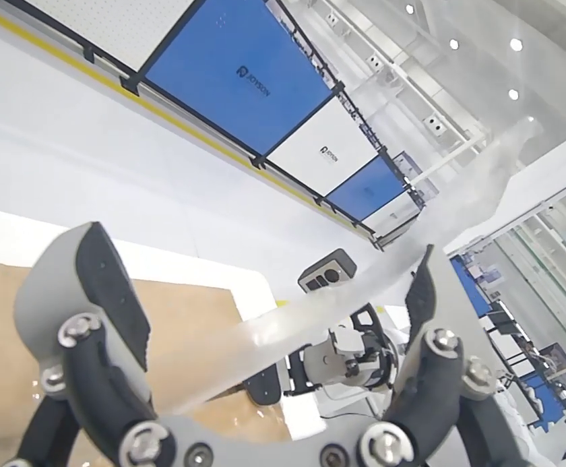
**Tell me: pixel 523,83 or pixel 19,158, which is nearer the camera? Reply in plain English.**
Going with pixel 19,158.

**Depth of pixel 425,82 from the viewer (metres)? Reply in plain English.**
Its depth is about 6.05 m.

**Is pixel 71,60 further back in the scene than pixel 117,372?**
yes

